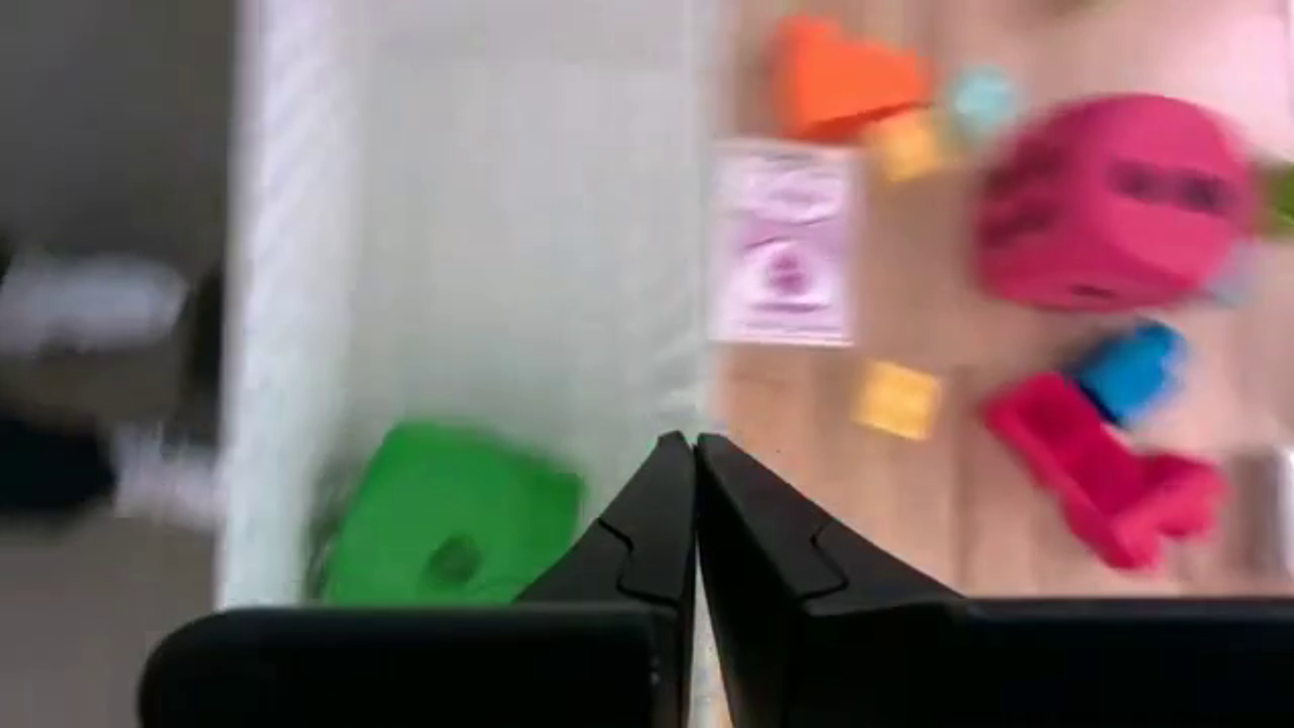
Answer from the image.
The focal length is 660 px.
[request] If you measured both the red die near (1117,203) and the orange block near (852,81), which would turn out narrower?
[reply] The orange block
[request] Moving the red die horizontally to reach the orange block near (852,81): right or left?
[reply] Left
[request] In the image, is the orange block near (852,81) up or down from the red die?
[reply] Up
